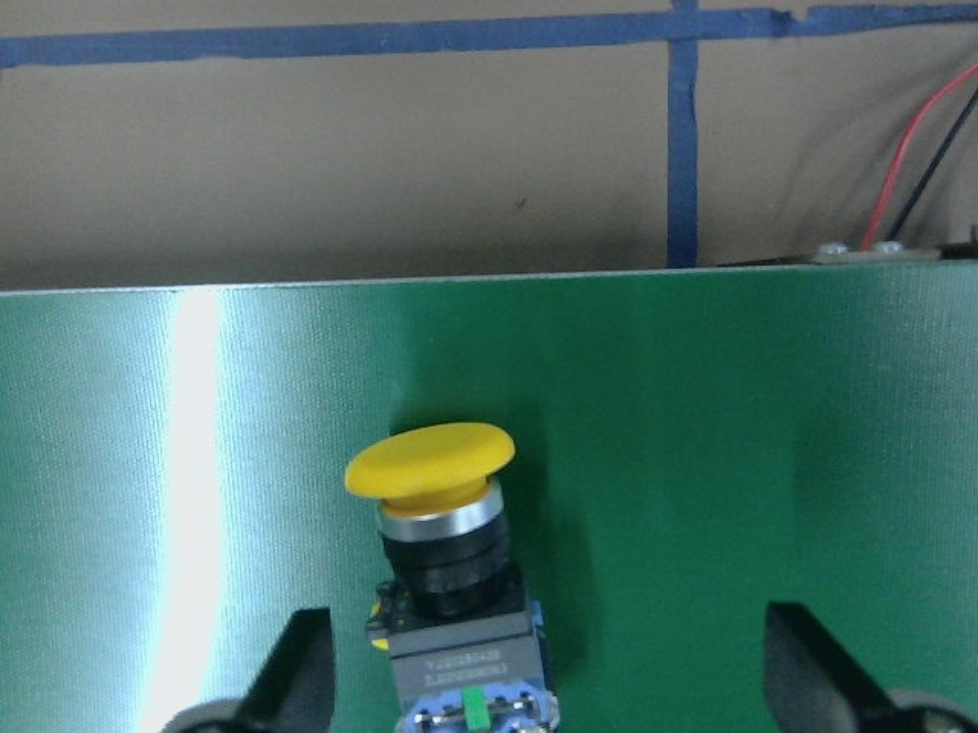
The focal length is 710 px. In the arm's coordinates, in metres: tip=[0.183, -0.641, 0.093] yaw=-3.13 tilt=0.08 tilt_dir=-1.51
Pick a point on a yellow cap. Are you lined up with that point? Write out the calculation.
Yellow cap: pixel (433, 469)
Spot straight below the gripper: (542, 610)
Error right in the image ≈ -0.024 m
Error up in the image ≈ 0.035 m
Image right, in the arm's axes = (cos(yaw), sin(yaw)) = (cos(-3.13), sin(-3.13)) = (-1.000, -0.012)
Image up, in the arm's axes = (-sin(yaw), cos(yaw)) = (0.012, -1.000)
Move = error right × image right + error up × image up = -0.024 × (-1.000, -0.012) + 0.035 × (0.012, -1.000) = (0.024, -0.035) m
New position = tip + move = (0.183, -0.641) + (0.024, -0.035) = (0.207, -0.676) m
Distance to move = √(0.024² + (-0.035)²) = 0.042 m
Lined up (within 0.02 m)? 0.042 ≥ 0.02, so no
